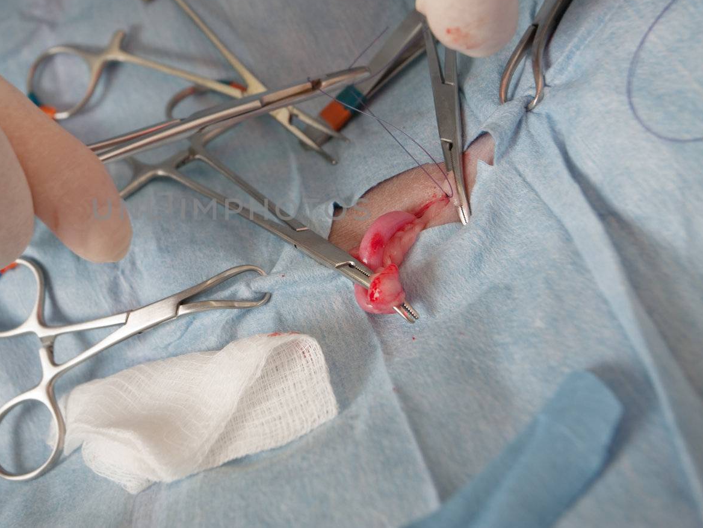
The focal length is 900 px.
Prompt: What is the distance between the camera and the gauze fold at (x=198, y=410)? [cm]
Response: approximately 24.3 cm

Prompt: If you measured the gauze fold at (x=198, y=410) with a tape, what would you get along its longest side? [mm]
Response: approximately 72 mm

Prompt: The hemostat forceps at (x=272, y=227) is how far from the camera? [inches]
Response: approximately 10.8 in

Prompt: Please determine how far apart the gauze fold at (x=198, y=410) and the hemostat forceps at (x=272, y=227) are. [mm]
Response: approximately 61 mm

